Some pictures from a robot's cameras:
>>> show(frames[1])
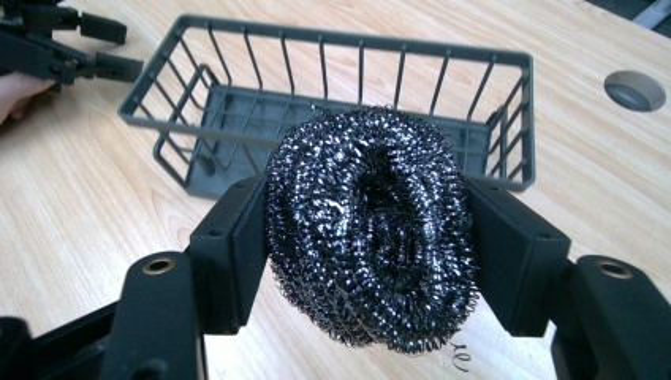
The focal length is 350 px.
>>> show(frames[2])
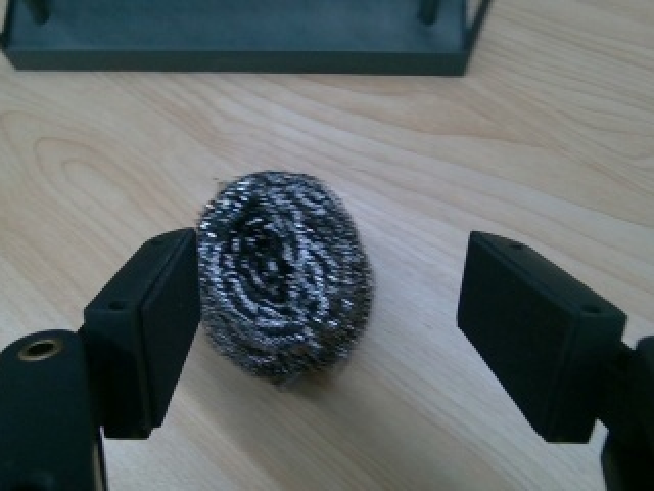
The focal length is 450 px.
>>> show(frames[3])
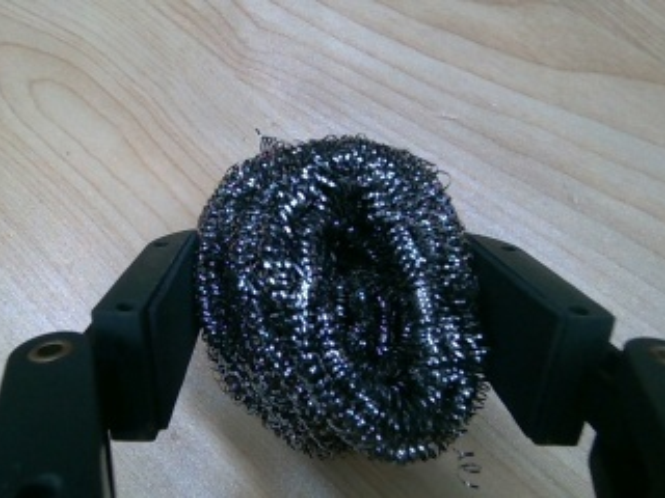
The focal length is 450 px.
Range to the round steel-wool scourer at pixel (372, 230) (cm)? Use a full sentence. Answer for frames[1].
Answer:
The round steel-wool scourer at pixel (372, 230) is at a depth of 8 cm.
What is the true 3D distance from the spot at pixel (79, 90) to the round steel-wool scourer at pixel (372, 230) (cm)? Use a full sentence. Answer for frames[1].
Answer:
The spot at pixel (79, 90) and the round steel-wool scourer at pixel (372, 230) sit about 40 cm from each other.
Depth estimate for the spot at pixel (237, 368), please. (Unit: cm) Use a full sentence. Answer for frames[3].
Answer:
The camera sees the spot at pixel (237, 368) at a depth of 8 cm.
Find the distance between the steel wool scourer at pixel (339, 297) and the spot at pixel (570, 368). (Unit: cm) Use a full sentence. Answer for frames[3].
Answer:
The Euclidean distance from the steel wool scourer at pixel (339, 297) to the spot at pixel (570, 368) measures 4 cm.
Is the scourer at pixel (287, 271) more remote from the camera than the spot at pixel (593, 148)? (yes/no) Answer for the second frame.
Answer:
No.
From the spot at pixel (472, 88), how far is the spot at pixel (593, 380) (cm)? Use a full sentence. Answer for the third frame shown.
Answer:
The distance of the spot at pixel (472, 88) from the spot at pixel (593, 380) is about 10 cm.
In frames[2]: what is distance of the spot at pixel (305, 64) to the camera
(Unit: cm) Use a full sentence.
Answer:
The spot at pixel (305, 64) has a depth from the camera of 21 cm.
